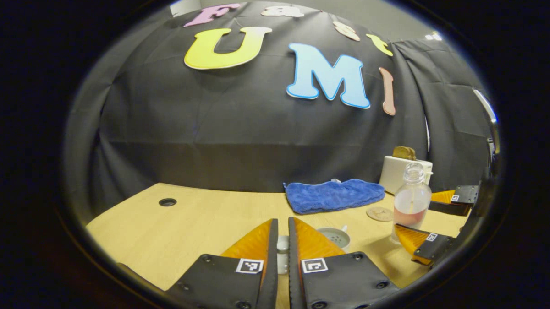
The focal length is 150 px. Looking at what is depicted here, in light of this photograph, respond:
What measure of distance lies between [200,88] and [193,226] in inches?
19.41

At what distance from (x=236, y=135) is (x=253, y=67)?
301mm

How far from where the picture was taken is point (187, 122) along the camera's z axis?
43.8 centimetres

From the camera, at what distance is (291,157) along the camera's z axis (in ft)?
1.705

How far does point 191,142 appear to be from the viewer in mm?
451

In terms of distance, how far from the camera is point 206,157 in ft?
1.549

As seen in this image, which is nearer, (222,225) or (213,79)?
(222,225)

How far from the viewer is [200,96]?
17.08 inches

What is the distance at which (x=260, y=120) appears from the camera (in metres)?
0.483

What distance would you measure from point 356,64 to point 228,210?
864 millimetres

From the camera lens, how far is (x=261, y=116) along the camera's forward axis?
0.482 meters

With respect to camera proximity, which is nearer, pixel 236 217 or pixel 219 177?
pixel 236 217

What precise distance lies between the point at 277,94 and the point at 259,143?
20.9cm

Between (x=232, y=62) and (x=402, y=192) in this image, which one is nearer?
(x=402, y=192)

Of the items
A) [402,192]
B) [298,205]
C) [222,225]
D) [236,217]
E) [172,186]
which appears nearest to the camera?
[402,192]

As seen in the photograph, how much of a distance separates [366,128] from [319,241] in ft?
2.079

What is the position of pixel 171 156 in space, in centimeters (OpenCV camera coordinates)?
(-38.7, 0.7, 44.7)

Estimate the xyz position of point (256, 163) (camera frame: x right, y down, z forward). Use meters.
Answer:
(-0.065, 0.034, 0.504)

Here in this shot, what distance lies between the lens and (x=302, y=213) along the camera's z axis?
36.0 cm

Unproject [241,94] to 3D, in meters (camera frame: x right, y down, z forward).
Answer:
(-0.119, -0.235, 0.463)

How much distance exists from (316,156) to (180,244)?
52.0 centimetres

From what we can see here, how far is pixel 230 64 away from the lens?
42.0 centimetres

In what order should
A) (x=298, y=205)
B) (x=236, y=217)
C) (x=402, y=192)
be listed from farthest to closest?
(x=298, y=205)
(x=236, y=217)
(x=402, y=192)
